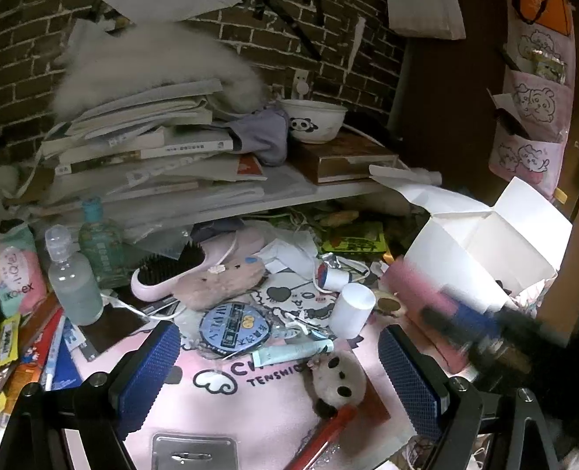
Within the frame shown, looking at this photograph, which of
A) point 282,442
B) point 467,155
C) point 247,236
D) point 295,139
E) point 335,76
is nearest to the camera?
point 282,442

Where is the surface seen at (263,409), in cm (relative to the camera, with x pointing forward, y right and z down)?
(19.6, -2.1, 15.0)

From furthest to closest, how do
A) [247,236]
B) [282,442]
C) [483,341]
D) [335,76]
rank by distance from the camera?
[335,76], [247,236], [282,442], [483,341]

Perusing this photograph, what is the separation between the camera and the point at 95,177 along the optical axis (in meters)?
0.27

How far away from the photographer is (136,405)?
65mm

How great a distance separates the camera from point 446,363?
26.4 cm

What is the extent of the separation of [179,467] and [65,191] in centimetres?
33.6

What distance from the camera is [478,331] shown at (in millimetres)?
151

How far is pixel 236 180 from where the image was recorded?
1.108 ft

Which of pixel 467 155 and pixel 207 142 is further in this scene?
pixel 467 155

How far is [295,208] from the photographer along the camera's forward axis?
1.484 ft

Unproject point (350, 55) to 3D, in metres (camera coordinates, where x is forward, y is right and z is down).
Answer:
(0.635, 0.178, -0.514)

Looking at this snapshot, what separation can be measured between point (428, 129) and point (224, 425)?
2.702 ft

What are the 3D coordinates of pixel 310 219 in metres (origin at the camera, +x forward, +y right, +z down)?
(0.462, 0.036, -0.026)

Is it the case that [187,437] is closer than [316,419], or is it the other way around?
[187,437]

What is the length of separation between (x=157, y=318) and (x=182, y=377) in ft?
0.25

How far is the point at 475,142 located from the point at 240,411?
2.424 ft

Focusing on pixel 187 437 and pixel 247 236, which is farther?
pixel 247 236

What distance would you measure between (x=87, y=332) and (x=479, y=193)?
0.80m

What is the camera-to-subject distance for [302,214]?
1.489ft

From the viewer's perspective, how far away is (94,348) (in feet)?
0.64

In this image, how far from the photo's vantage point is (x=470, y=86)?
1.682 ft

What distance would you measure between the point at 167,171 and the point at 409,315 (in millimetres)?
364
